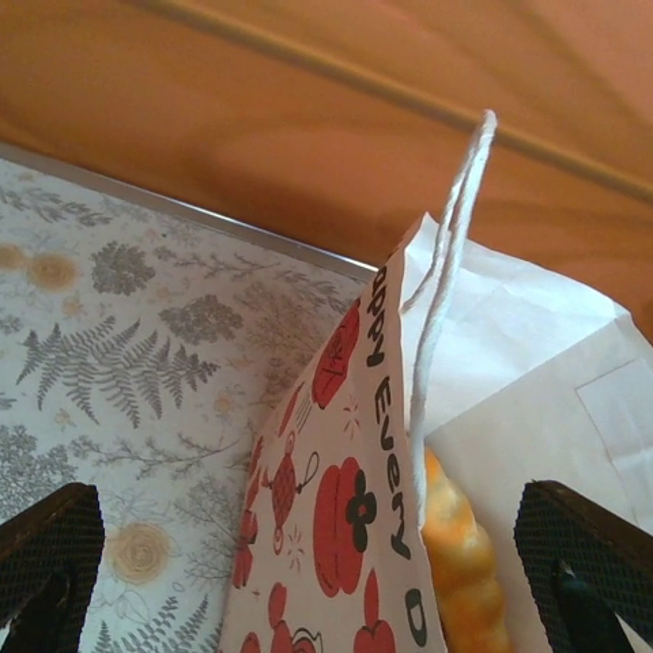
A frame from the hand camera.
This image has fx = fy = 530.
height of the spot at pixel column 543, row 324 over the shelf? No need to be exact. 23 centimetres
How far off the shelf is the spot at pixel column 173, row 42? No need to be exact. 15 centimetres
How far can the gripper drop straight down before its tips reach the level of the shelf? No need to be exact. 31 centimetres
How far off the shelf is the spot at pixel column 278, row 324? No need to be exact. 0 centimetres
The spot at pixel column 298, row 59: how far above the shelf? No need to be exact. 18 centimetres
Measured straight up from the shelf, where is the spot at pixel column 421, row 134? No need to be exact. 15 centimetres
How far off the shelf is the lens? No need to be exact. 40 centimetres
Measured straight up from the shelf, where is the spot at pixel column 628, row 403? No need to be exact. 23 centimetres
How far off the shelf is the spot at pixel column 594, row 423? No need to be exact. 21 centimetres
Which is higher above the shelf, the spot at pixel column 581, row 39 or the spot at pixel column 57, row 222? The spot at pixel column 581, row 39
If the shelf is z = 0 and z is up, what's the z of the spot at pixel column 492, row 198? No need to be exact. 12 centimetres
